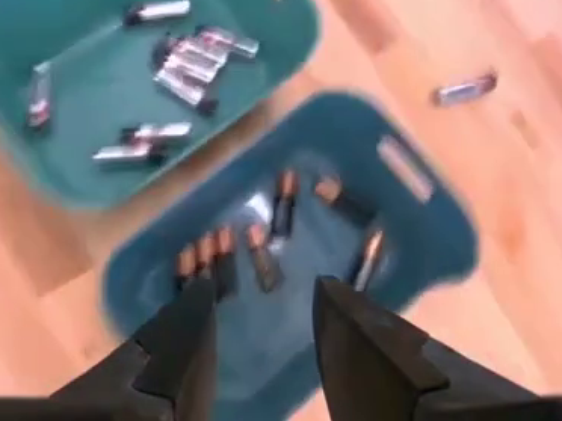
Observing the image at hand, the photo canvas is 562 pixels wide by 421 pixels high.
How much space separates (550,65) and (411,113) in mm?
133

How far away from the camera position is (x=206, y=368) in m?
0.085

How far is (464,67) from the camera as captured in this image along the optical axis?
1.386 feet

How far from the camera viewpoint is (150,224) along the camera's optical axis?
26.4 cm

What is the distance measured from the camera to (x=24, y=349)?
0.309m

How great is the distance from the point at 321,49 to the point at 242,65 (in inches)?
2.61

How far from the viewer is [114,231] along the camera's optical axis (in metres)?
0.336

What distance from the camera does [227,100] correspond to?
1.200 ft

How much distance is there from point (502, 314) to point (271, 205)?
0.638 ft

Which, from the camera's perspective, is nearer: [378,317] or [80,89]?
[378,317]

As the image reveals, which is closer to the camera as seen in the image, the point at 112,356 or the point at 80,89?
the point at 112,356

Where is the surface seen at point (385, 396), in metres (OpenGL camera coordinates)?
(0.014, -0.025, -0.069)

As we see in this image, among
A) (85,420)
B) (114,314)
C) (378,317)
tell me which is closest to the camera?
(85,420)

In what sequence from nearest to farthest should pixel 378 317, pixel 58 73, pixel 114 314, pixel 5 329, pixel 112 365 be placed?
pixel 112 365 < pixel 378 317 < pixel 114 314 < pixel 5 329 < pixel 58 73

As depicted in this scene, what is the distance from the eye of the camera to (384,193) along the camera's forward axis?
1.167 feet

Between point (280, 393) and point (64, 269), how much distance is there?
0.552ft

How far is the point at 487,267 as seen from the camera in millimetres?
398

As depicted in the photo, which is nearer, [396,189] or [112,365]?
[112,365]

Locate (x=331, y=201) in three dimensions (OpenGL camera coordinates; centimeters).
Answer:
(3.5, 0.6, -36.8)

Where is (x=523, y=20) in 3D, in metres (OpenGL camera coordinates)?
(0.200, 0.159, -0.442)

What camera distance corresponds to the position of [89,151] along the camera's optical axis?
336 mm

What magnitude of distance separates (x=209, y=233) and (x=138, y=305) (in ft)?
0.226

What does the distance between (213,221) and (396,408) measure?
11.16 inches
